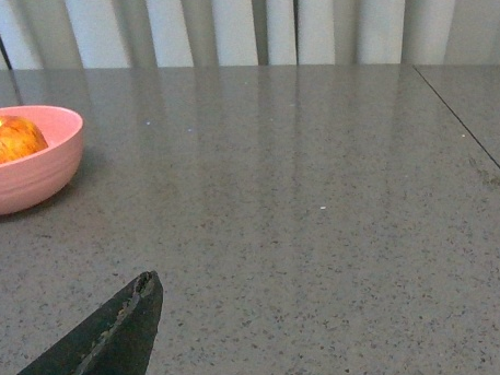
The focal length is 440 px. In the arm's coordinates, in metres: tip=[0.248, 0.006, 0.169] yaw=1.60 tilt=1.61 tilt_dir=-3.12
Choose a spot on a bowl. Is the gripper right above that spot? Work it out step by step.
Bowl: pixel (4, 183)
Spot straight below the gripper: below the picture
Gap right in the picture ≈ -0.208 m
Gap up in the picture ≈ 0.187 m
Picture right, in the arm's axes = (cos(yaw), sin(yaw)) = (cos(1.60), sin(1.60)) = (-0.029, 1.000)
Picture up, in the arm's axes = (-sin(yaw), cos(yaw)) = (-1.000, -0.029)
Move = gap right * picture right + gap up * picture up = -0.208 * (-0.029, 1.000) + 0.187 * (-1.000, -0.029) = (-0.181, -0.213) m
New position = tip + move = (0.248, 0.006) + (-0.181, -0.213) = (0.067, -0.207) m
Distance to move = sqrt((-0.181)^2 + (-0.213)^2) = 0.280 m
Lined up (within 0.02 m)? 0.280 >= 0.02, so no
